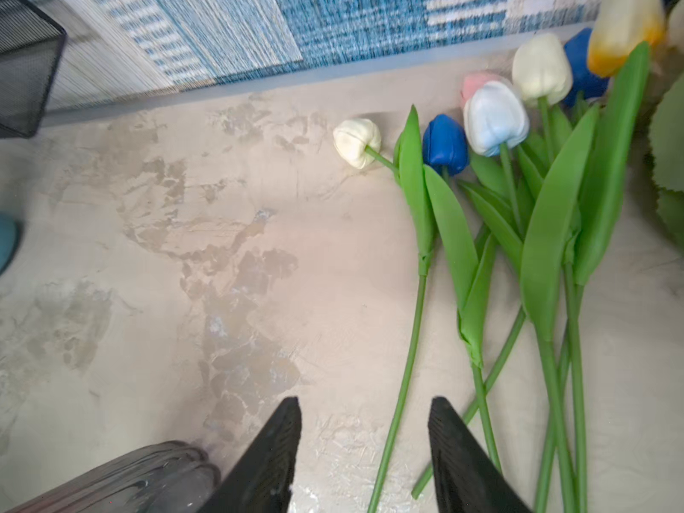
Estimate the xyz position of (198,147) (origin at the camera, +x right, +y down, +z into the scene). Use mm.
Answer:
(-163, -117, 343)

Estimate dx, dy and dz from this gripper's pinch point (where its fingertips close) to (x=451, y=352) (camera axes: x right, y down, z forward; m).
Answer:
(0.067, 0.011, 0.095)

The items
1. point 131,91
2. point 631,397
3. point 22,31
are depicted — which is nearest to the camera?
point 631,397

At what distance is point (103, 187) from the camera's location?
1.276 ft

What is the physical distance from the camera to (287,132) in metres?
0.298

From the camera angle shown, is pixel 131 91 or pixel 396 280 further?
pixel 131 91

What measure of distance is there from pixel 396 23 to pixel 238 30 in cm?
17.1

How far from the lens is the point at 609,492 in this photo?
0.144 m

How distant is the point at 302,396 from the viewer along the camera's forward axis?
220 mm

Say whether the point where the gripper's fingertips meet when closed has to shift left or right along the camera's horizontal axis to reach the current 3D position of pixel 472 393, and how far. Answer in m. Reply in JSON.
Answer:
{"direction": "right", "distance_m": 0.077}

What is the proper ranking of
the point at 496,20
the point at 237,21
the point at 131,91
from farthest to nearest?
1. the point at 131,91
2. the point at 237,21
3. the point at 496,20

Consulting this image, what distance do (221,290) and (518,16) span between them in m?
0.355

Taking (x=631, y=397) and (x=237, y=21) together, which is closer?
(x=631, y=397)

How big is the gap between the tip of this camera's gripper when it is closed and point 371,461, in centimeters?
12.4

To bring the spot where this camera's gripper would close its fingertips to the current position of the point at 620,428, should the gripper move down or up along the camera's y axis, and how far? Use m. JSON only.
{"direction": "down", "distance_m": 0.039}

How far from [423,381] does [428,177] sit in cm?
12.9

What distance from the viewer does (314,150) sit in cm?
27.9

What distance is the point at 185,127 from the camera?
1.187 ft

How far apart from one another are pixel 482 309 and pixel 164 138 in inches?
15.68

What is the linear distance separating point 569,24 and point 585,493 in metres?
0.331

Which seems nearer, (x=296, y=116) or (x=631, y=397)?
(x=631, y=397)

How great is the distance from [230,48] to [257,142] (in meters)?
0.125

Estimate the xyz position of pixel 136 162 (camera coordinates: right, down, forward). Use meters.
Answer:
(-0.253, -0.109, 0.378)

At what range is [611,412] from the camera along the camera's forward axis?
0.151 metres

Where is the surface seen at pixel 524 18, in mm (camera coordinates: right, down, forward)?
(164, -200, 245)

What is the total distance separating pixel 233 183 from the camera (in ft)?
1.005

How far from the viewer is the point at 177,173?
34.4 centimetres
